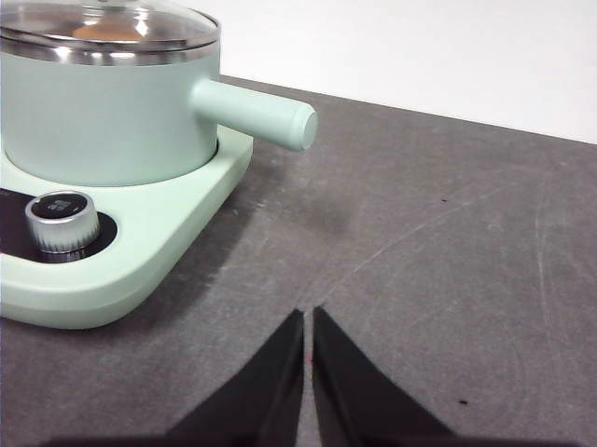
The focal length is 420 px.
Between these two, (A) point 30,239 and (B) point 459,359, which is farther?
(B) point 459,359

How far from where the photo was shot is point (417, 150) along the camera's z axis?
21.78 inches

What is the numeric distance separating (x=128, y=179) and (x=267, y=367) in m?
0.232

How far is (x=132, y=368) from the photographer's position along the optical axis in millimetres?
235

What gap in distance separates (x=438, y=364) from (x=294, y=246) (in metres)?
0.142

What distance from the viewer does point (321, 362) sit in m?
0.097

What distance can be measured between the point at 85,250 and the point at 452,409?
222 mm

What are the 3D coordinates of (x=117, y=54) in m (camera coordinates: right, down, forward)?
(-0.107, -0.095, 0.239)

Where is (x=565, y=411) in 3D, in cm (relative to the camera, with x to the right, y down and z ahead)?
(15.3, 11.2, 24.8)

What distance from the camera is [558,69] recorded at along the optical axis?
0.627 metres

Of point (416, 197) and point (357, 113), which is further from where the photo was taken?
point (357, 113)

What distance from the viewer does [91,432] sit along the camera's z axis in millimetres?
203

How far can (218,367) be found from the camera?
0.797 ft

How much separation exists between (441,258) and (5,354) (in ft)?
1.025

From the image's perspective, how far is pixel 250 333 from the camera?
26.6cm

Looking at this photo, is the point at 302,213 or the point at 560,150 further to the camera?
the point at 560,150

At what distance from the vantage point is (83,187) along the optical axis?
278 mm

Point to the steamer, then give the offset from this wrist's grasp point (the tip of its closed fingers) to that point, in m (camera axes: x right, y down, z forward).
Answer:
(103, 112), offset (-0.122, -0.096, 0.130)

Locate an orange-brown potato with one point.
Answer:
[103,31]
